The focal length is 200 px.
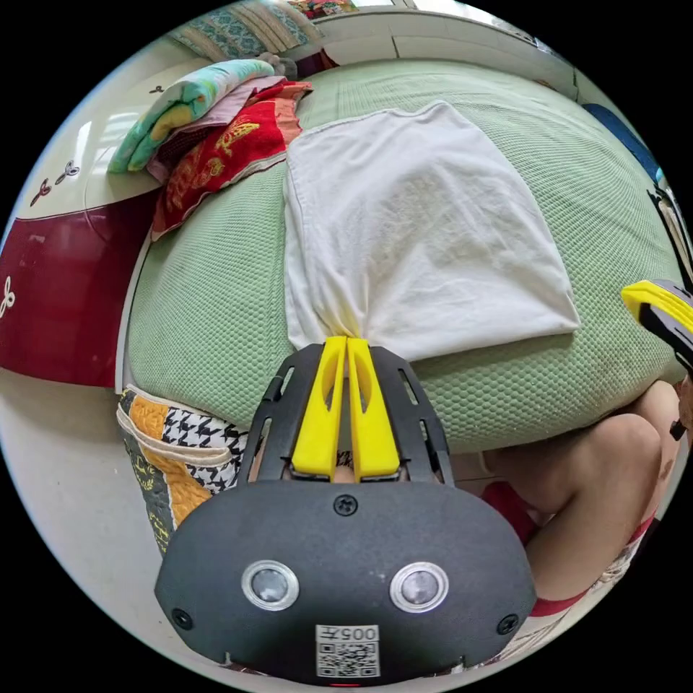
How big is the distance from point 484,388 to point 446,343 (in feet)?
0.18

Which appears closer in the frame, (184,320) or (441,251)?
(441,251)

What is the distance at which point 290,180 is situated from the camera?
9.49 inches

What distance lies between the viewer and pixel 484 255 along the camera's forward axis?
16.9 centimetres

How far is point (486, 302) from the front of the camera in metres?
0.17

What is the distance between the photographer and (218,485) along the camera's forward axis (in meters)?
0.21

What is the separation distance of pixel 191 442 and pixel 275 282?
0.853 ft

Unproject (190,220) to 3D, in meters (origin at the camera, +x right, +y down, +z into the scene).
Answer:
(-0.396, -0.321, 0.342)

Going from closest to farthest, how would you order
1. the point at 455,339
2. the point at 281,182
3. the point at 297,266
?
the point at 455,339 < the point at 297,266 < the point at 281,182

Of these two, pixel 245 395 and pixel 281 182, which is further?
pixel 281 182

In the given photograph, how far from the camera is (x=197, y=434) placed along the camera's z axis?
9.07 inches

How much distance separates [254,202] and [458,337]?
0.37 meters

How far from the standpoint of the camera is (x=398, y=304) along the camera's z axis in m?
0.19

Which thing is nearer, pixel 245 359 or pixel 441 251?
pixel 441 251

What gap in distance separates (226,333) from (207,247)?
0.20 meters

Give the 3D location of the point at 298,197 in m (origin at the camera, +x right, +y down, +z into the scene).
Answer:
(-0.076, -0.219, 0.236)

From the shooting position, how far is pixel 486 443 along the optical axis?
0.556 ft

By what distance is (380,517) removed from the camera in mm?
45

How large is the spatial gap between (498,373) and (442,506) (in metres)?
0.16

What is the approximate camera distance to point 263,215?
0.834 ft

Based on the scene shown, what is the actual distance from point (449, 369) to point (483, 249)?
131 millimetres

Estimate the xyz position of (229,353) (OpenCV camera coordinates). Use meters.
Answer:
(-0.152, 0.003, 0.226)

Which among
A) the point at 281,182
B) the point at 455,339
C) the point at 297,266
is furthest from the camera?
the point at 281,182
